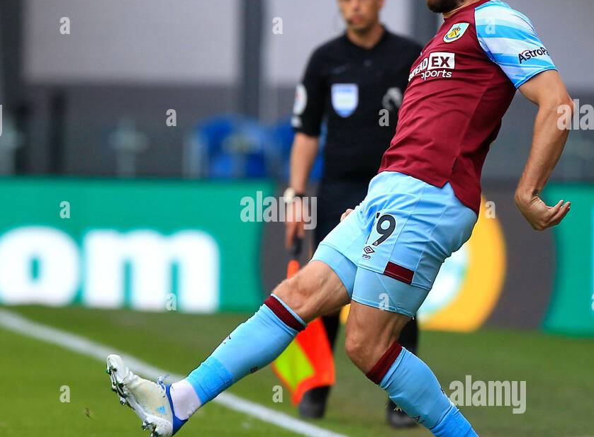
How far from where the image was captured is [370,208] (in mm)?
5653

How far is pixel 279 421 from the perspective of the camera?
863 centimetres

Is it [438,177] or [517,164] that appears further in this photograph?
[517,164]

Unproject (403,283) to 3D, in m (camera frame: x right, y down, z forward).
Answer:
(0.38, 0.23, 5.49)

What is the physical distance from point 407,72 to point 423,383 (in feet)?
10.2

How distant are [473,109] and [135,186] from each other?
10766mm

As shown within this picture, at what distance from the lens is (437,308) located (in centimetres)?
1495

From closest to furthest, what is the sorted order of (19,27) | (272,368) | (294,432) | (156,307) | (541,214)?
1. (541,214)
2. (294,432)
3. (272,368)
4. (156,307)
5. (19,27)

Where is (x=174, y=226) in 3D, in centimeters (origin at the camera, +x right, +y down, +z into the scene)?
(-126, 9, 1583)

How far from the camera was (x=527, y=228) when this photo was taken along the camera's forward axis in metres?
14.9

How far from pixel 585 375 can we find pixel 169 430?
23.5ft

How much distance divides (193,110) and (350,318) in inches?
792

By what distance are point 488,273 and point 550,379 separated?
134 inches

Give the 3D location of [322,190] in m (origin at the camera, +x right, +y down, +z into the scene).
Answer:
(0.14, -0.16, 8.56)

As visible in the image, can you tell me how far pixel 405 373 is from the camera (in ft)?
18.3

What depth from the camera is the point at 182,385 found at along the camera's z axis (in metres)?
5.43

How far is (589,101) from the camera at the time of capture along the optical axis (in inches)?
1032

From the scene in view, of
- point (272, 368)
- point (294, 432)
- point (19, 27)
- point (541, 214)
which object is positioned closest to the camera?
point (541, 214)

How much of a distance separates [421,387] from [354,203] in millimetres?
2845

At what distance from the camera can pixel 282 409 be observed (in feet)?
30.3

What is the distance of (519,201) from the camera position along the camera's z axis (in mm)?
5296

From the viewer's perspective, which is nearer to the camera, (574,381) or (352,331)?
(352,331)

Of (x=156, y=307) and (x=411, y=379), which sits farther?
(x=156, y=307)
